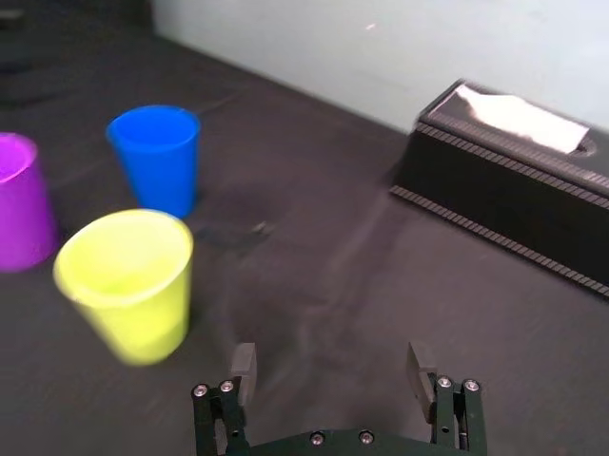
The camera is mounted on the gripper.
(1) Say the depth of pixel 442,418. Tell me briefly.
Solution: About 13.9 cm from the camera.
(2) How far is pixel 424,297 located from pixel 330,16? Answer in a sentence.
Solution: That's roughly 65.7 cm.
(3) Which would the camera see as farther away: pixel 286,87 or pixel 330,16? Answer in a sentence.
Solution: Pixel 330,16 is the more distant one.
(4) Which one is closer up, pixel 127,441 or pixel 526,186? Tell me briefly.
Solution: Should be pixel 127,441.
